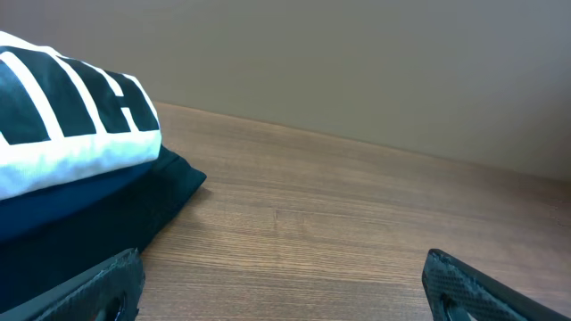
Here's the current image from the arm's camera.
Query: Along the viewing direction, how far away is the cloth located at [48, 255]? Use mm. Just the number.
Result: 193
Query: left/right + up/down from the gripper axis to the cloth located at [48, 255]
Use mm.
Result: left: 160; down: 70
